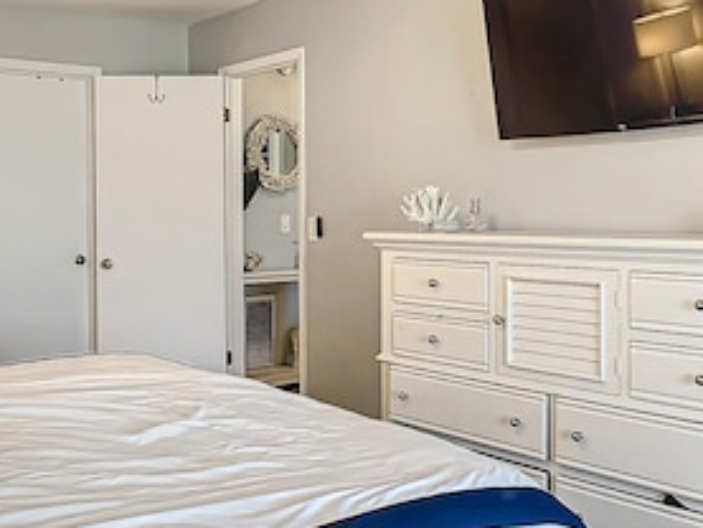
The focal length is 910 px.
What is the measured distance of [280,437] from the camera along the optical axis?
2.02m

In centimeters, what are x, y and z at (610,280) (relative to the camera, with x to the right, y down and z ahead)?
(76, 4, 270)

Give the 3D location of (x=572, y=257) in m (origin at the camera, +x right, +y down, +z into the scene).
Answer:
(0.67, -0.02, 2.79)

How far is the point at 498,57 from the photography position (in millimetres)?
3423

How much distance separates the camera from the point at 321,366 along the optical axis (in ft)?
15.1

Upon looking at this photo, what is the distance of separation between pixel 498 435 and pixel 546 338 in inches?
15.4

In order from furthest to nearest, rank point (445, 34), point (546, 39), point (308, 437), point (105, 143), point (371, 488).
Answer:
point (105, 143) → point (445, 34) → point (546, 39) → point (308, 437) → point (371, 488)

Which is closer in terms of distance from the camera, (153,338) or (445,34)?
(445,34)

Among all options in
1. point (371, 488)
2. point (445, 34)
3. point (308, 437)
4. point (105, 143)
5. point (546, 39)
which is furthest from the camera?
point (105, 143)

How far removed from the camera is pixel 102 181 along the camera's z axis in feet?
16.8

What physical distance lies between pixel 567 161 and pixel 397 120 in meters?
0.96

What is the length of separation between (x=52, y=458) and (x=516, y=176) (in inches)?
88.8

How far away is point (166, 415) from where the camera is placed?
2.22 metres

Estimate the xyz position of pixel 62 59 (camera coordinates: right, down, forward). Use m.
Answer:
(-1.67, -1.18, 5.12)

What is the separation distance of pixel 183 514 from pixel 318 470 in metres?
0.33

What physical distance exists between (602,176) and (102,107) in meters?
3.03

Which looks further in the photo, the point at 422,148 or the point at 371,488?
the point at 422,148

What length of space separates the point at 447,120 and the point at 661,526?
1876mm

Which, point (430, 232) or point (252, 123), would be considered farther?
point (252, 123)

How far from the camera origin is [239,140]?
5.29 metres

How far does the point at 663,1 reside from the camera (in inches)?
111

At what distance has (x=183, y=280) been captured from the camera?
5.21 m

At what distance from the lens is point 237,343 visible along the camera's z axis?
5401mm
